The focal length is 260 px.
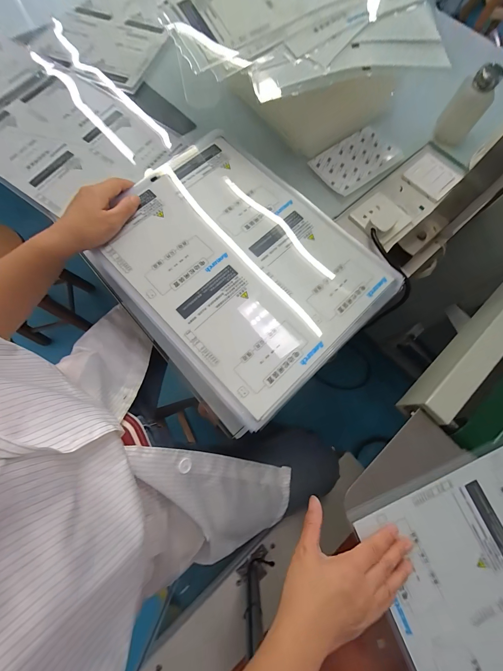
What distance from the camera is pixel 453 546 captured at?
32.6 cm

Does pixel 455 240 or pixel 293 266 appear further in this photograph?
pixel 455 240

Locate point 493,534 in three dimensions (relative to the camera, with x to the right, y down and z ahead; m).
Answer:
(0.308, 0.254, 0.333)

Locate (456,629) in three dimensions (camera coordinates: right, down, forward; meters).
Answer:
(0.242, 0.348, 0.308)

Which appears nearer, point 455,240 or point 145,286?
point 145,286

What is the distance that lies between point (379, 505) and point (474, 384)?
0.697 ft

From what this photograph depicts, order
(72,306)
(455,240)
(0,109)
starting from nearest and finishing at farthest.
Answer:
(0,109), (455,240), (72,306)

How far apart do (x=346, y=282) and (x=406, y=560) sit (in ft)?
1.16

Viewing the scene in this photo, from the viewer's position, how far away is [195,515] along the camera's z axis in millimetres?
368

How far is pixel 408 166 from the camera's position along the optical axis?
0.53 metres

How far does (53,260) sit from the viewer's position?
0.36m

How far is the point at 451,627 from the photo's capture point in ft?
1.01

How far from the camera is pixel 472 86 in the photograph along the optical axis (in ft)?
1.54

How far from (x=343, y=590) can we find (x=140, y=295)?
40.7cm

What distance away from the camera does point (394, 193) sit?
0.52m

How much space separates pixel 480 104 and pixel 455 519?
0.70m

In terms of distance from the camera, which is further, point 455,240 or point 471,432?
point 455,240

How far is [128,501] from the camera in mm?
250

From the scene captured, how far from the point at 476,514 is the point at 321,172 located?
0.59m

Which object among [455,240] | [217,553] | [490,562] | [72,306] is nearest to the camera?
[490,562]

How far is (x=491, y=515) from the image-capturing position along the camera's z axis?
340mm

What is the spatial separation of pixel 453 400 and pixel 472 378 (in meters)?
0.04

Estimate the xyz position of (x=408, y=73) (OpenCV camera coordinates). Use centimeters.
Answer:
(29.2, -48.8, 48.6)
